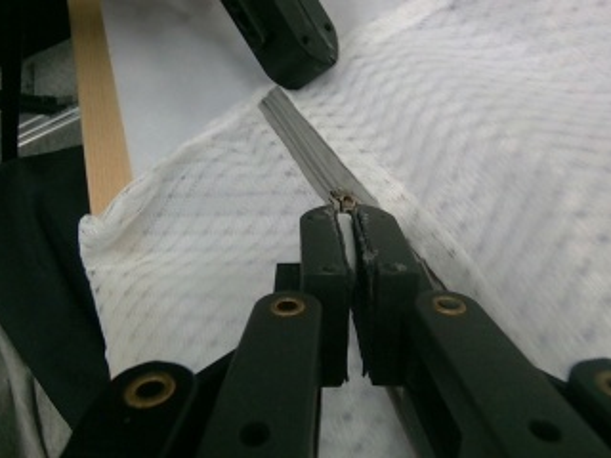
(1) From where the camera is, is pixel (602, 189) the more distant one compared to pixel (329, 31)? Answer in JSON.
Solution: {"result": false}
(2) Give the pixel coordinates of the zip. Answer in JSON.
Solution: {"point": [314, 159]}
(3) So which is further, pixel (41, 306) or pixel (413, 231)? Answer in JSON.
Solution: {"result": "pixel (41, 306)"}
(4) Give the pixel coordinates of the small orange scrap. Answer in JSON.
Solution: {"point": null}
